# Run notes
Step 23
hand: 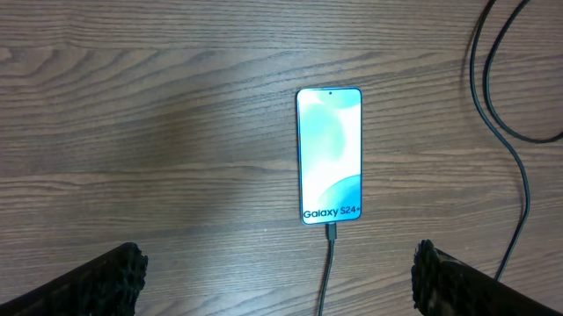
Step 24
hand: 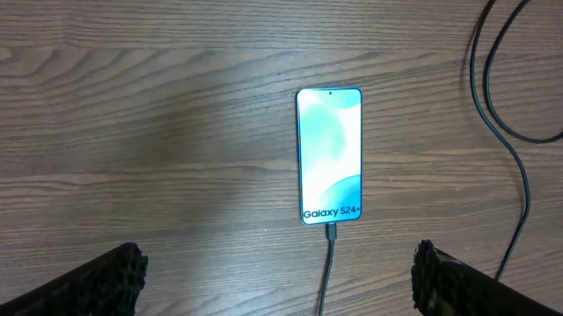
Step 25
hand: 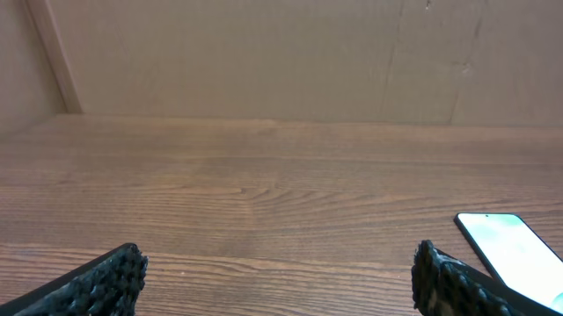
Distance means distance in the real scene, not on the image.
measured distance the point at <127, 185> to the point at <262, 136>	24.3 centimeters
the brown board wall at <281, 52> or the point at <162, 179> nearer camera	the point at <162, 179>
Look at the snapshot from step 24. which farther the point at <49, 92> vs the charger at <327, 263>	the charger at <327, 263>
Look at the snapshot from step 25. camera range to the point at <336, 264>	29.5 centimeters
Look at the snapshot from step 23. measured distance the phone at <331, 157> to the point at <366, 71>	10.6 centimeters
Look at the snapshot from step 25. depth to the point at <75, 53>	59.1 centimeters
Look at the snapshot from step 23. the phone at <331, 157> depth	33.0 centimeters
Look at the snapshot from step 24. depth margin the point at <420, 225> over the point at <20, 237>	8.4 centimeters
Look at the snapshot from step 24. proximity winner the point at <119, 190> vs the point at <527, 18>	the point at <119, 190>
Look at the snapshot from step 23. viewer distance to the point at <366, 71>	32.9 centimeters
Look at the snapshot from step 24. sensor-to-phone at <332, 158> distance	33.1 centimeters
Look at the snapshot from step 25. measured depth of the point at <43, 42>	58.3 centimeters
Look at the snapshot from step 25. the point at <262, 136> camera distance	54.7 centimeters
